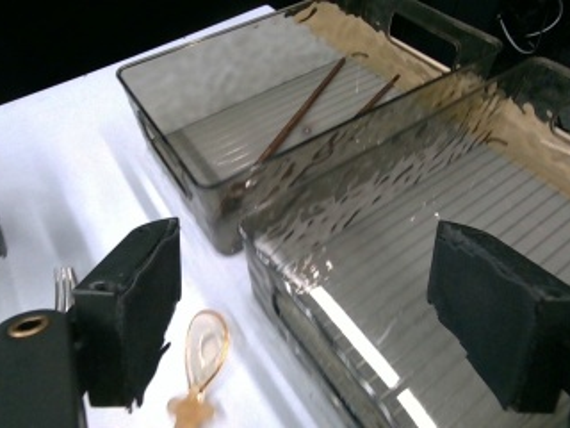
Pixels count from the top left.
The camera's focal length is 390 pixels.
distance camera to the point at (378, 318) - 24.8 centimeters.
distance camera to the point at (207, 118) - 37.1 centimeters.
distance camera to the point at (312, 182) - 21.9 centimeters.
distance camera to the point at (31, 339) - 5.9 centimeters.
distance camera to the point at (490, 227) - 28.9 centimeters.
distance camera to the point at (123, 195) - 31.7 centimeters.
